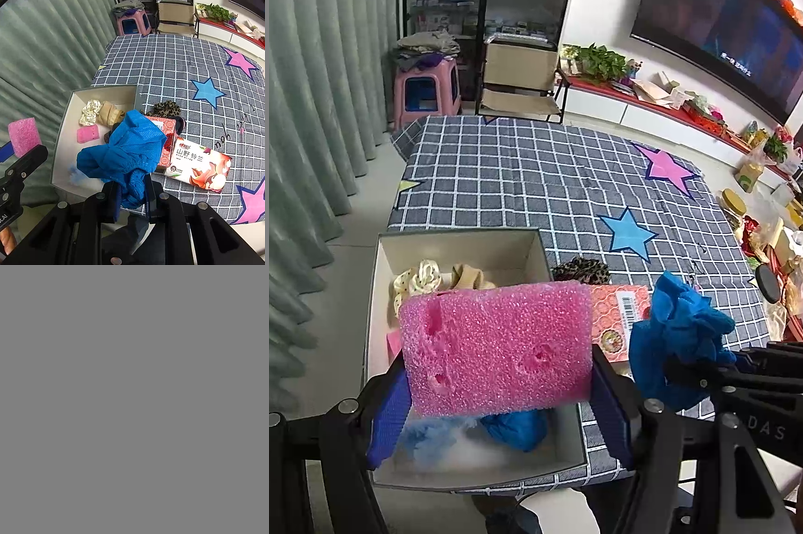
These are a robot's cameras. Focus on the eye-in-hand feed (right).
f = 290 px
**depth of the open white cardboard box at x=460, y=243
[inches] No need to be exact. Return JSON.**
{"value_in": 14}

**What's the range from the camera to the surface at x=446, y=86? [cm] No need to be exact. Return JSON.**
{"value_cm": 120}

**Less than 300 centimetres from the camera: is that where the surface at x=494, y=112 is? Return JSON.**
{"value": true}

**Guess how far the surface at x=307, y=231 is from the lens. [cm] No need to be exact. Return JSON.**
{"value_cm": 73}

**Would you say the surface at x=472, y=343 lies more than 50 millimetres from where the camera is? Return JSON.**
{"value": true}

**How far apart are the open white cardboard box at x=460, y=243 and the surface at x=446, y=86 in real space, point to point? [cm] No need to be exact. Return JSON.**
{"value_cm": 129}

